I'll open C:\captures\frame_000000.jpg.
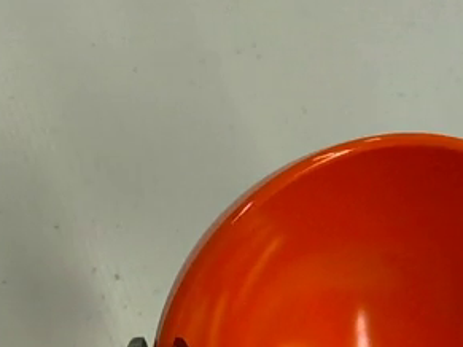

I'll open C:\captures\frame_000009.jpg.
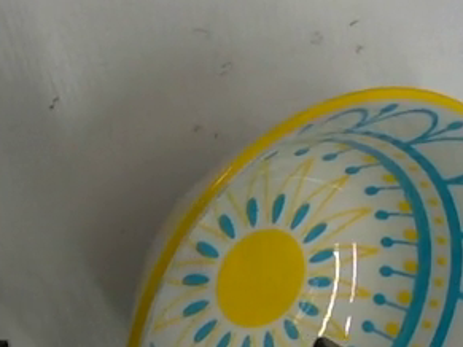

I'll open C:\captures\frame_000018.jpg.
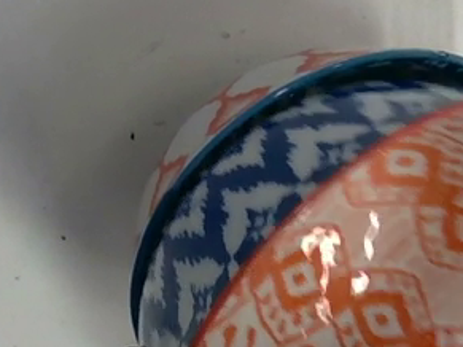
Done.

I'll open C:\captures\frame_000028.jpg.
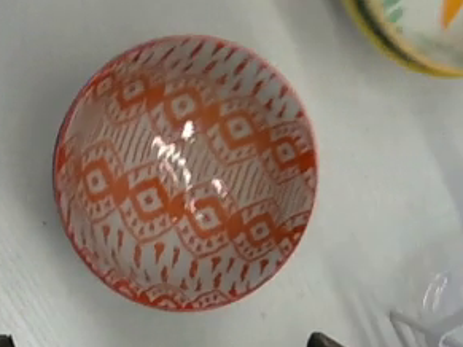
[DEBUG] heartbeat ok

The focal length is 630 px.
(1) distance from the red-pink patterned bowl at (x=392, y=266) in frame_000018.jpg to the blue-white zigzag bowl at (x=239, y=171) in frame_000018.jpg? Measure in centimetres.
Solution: It's about 9.0 cm.
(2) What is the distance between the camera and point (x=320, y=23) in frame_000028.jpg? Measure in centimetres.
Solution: About 35.8 cm from the camera.
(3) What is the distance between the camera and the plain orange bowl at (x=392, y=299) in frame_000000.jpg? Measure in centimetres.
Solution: Its depth is about 18.2 cm.
